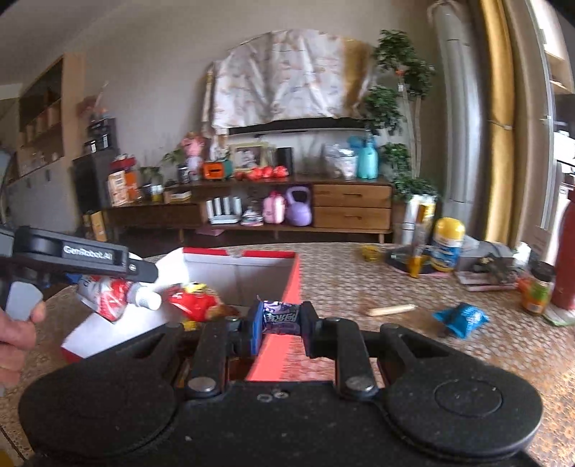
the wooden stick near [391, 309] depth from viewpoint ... 40.2 centimeters.
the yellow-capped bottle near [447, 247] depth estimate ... 47.4 centimeters.
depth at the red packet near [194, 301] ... 36.4 centimeters.
